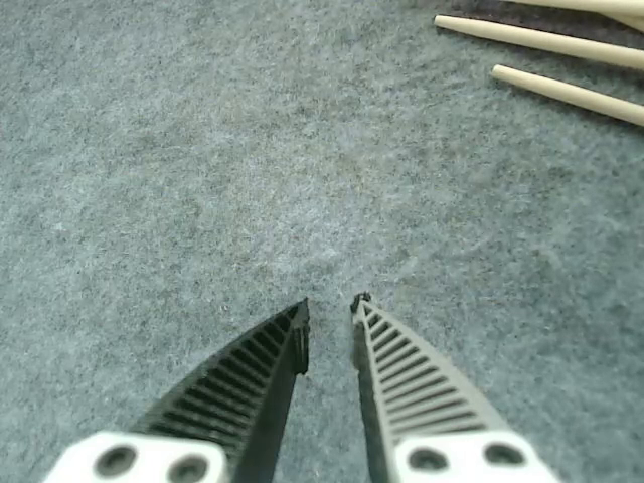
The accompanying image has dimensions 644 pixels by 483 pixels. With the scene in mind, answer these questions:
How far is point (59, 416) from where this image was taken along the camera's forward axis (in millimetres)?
186

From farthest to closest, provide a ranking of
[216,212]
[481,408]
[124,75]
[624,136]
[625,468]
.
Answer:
[124,75]
[216,212]
[624,136]
[625,468]
[481,408]

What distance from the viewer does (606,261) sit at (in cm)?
14.0

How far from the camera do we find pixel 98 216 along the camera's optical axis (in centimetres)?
21.3

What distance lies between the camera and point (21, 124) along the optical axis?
0.253 metres

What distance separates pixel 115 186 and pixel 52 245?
0.041 meters

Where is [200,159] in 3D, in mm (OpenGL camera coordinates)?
(-54, 36, -203)

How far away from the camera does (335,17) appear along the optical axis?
20.2 cm

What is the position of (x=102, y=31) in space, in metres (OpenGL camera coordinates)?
(-0.122, 0.117, -0.254)

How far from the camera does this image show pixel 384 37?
0.191 metres

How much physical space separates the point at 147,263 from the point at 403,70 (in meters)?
0.133

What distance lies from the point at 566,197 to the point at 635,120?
3.3cm

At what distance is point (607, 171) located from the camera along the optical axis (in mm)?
148

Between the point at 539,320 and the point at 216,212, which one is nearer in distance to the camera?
the point at 539,320

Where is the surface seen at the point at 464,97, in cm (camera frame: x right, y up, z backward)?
(5.4, 5.4, -17.2)

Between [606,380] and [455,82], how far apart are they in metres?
0.114

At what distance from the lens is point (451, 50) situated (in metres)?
0.179

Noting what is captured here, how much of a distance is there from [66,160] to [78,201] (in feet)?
0.091

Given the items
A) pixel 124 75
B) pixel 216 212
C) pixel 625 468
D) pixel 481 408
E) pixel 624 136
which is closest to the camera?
pixel 481 408

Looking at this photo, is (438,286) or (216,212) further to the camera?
(216,212)

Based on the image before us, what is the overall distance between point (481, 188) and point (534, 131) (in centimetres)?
2.7

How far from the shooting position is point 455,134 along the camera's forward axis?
16.8 centimetres
